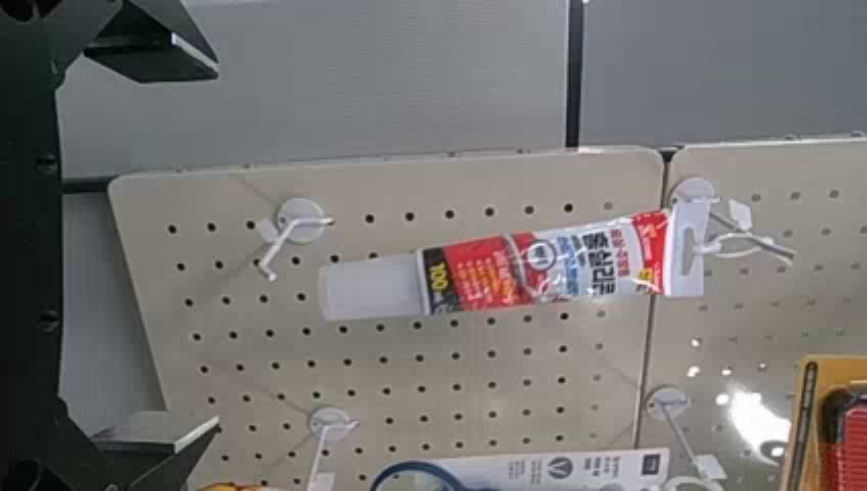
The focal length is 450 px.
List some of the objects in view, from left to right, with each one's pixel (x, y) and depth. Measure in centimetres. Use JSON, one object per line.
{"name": "beige pegboard", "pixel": [242, 348], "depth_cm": 35.0}
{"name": "white pegboard hook", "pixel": [299, 219], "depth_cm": 31.2}
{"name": "white pegboard hook", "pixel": [330, 424], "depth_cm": 36.7}
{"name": "blue handled scissors", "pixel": [416, 467], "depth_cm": 28.2}
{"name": "silicone sealant tube", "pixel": [636, 254], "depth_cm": 22.6}
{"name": "white pegboard hook", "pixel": [665, 404], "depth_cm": 37.2}
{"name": "white pegboard hook", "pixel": [692, 189], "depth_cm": 31.8}
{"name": "beige pegboard", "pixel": [737, 350], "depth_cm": 36.1}

